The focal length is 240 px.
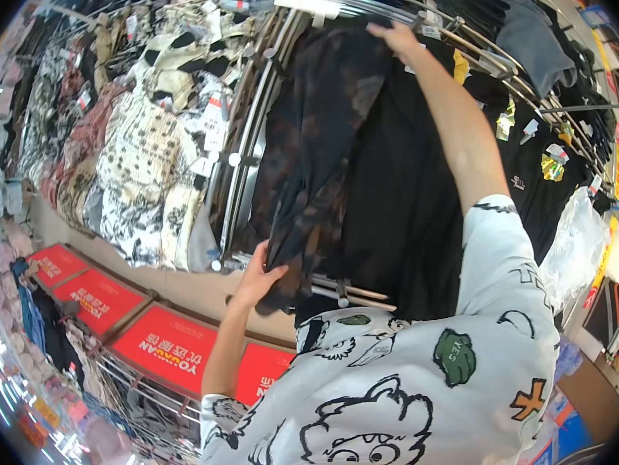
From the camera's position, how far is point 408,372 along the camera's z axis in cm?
19.2

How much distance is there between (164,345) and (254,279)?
1.136 m

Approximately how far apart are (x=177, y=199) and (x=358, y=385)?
0.495m

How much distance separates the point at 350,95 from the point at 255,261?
1.226ft

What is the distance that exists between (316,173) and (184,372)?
1230 mm

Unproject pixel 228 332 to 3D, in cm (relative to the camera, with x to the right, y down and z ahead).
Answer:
(-14.7, 18.2, 38.5)

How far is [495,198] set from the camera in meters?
0.197

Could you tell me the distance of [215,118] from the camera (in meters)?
0.423

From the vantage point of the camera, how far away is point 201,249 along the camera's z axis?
0.483 meters

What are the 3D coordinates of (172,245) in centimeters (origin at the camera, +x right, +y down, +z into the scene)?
(-31.3, 3.1, 47.7)

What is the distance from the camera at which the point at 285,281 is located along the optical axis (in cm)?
49.7

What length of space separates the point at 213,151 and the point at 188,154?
63 millimetres

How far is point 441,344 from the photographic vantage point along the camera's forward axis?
20.5 cm

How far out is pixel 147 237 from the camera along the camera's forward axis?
17.69 inches

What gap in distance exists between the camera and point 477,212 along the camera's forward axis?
8.10 inches

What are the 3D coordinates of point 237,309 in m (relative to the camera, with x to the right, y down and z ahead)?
(-0.131, 0.139, 0.400)

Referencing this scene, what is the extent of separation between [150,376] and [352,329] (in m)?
1.133

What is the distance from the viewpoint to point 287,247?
0.489m
